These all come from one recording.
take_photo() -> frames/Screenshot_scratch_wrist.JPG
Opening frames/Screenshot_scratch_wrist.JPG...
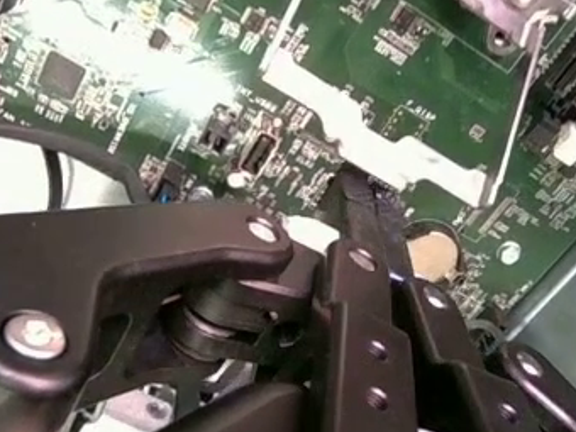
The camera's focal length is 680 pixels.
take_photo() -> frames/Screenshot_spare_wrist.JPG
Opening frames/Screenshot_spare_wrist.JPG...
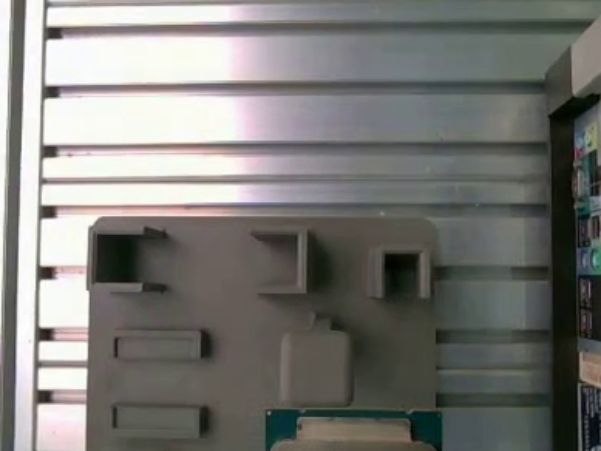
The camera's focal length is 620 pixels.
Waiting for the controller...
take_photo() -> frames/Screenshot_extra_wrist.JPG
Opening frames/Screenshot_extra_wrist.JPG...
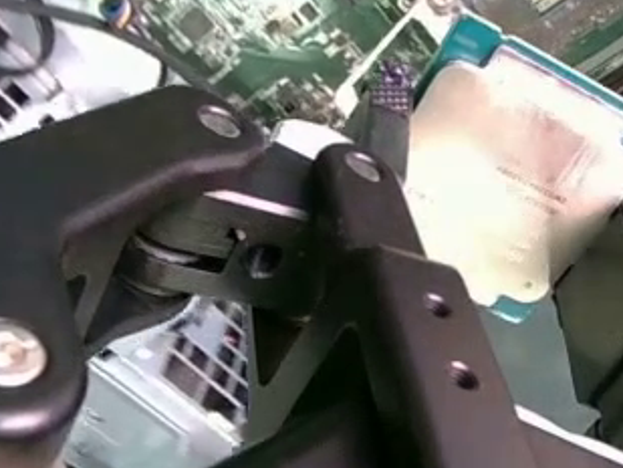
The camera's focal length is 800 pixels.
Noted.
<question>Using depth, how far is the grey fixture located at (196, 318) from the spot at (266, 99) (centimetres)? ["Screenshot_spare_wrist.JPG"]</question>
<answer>14.8</answer>
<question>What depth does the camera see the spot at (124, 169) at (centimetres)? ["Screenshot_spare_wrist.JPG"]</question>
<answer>40.5</answer>
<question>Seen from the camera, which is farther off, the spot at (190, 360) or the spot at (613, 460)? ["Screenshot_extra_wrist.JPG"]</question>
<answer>spot at (190, 360)</answer>
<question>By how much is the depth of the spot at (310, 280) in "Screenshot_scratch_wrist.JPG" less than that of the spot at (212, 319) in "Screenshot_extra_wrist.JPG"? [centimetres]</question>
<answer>26.3</answer>
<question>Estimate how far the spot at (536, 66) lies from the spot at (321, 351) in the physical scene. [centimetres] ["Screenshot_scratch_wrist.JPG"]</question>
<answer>13.2</answer>
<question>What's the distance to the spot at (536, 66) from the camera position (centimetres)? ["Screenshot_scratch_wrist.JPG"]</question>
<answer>19.0</answer>
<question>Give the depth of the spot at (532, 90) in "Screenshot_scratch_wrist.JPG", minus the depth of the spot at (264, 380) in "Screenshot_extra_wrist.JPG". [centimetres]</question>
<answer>8.7</answer>
